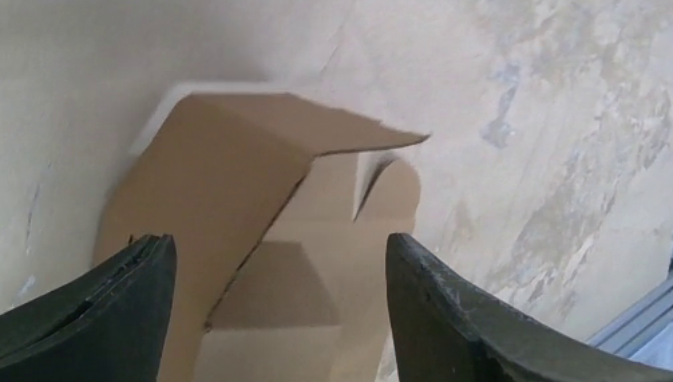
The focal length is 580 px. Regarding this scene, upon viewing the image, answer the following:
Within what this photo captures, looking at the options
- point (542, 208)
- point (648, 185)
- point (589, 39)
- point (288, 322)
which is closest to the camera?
point (288, 322)

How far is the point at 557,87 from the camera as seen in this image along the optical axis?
414 millimetres

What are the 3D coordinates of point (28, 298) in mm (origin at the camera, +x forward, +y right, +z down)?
(221, -120, 42)

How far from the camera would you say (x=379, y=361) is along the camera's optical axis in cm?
37.5

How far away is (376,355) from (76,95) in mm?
246

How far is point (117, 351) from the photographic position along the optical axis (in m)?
0.102

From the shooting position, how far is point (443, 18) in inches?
12.50

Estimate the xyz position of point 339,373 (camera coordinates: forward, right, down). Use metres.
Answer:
(0.352, 0.001, 0.108)

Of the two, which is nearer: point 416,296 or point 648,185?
point 416,296

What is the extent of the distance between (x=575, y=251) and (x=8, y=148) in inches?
17.90

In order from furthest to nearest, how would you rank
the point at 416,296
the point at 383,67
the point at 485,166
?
the point at 485,166 → the point at 383,67 → the point at 416,296

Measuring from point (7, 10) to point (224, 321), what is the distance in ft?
0.411

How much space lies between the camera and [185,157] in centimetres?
20.2

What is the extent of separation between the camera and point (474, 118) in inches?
14.24

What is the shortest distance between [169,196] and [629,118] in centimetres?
44.0

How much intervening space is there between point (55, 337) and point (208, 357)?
0.271ft

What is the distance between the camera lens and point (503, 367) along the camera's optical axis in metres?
0.069

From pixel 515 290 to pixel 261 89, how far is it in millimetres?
297

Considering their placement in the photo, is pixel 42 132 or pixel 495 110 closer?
pixel 42 132

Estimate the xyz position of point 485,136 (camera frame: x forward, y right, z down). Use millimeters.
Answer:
(375, 95, -36)

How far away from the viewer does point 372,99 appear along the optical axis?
302 millimetres

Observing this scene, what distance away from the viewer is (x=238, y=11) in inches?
9.29

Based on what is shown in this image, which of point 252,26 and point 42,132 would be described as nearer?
point 42,132
